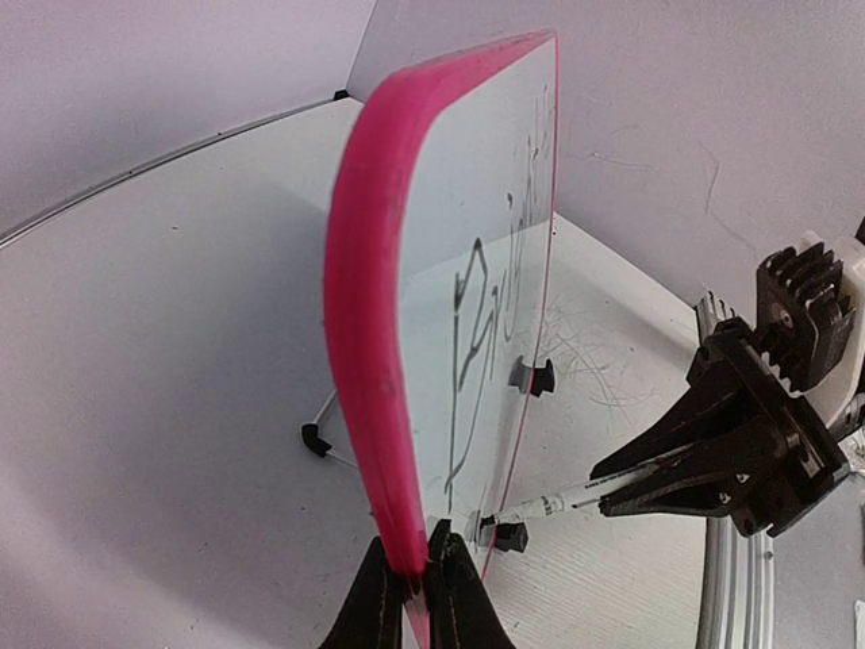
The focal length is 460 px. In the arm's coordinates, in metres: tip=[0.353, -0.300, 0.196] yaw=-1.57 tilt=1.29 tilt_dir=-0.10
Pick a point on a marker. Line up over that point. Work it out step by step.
Marker: at (589, 492)
Where the gripper would land: (311, 636)
Offset right in the picture ~ 0.088 m
Offset up in the picture ~ 0.044 m
Picture right, in the arm's axes = (cos(yaw), sin(yaw)) = (cos(-1.57), sin(-1.57)) = (0.001, -1.000)
Picture up, in the arm's axes = (-sin(yaw), cos(yaw)) = (1.000, 0.001)
Move = offset right * picture right + offset up * picture up = 0.088 * (0.001, -1.000) + 0.044 * (1.000, 0.001) = (0.044, -0.088) m
New position = tip + move = (0.353, -0.300) + (0.044, -0.088) = (0.397, -0.388) m
Length of the move = sqrt(0.044**2 + (-0.088)**2) = 0.098 m
Lined up before the move (within 0.02 m)? 0.098 >= 0.02, so no
